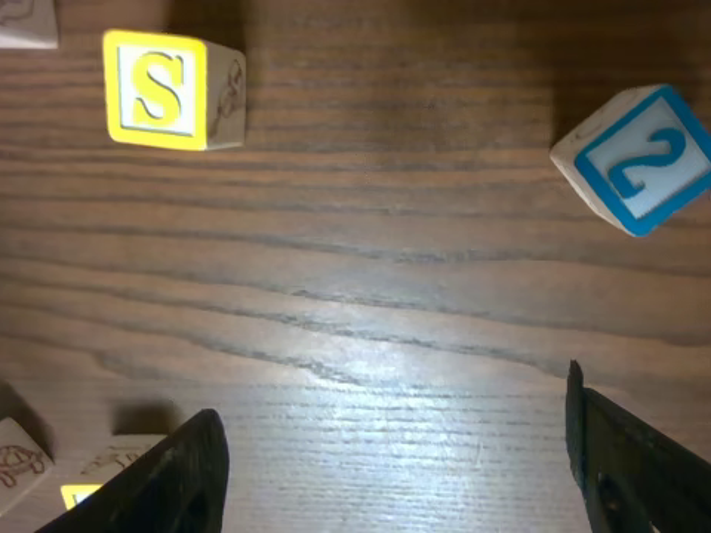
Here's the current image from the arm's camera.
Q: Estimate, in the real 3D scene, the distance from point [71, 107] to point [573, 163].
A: Approximately 0.168 m
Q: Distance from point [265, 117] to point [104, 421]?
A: Approximately 0.150 m
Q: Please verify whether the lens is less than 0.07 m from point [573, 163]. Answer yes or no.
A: No
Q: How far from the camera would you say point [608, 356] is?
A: Approximately 0.169 m
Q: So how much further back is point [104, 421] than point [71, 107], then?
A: Approximately 0.040 m
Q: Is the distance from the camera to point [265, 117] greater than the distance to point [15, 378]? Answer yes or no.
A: No
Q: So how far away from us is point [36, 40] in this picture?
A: Approximately 0.159 m
